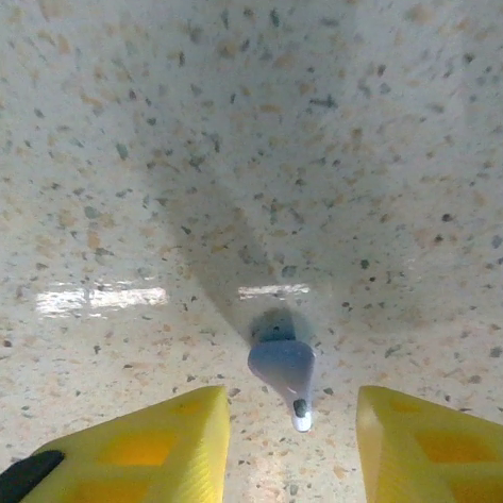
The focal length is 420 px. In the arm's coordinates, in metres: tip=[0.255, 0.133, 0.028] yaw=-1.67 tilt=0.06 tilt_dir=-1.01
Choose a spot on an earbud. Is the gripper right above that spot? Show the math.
Earbud: at (283, 365)
Where the gripper would land: (290, 380)
Error right in the picture ≈ -0.001 m
Error up in the picture ≈ 0.003 m
Picture right, in the arm's axes = (cos(yaw), sin(yaw)) = (cos(-1.67), sin(-1.67)) = (-0.099, -0.995)
Picture up, in the arm's axes = (-sin(yaw), cos(yaw)) = (0.995, -0.099)
Move = error right × picture right + error up × picture up = -0.001 × (-0.099, -0.995) + 0.003 × (0.995, -0.099) = (0.003, 0.001) m
New position = tip + move = (0.255, 0.133) + (0.003, 0.001) = (0.258, 0.134) m
Distance to move = √(0.003² + 0.001²) = 0.003 m
Lined up (within 0.02 m)? 0.003 < 0.02, so yes
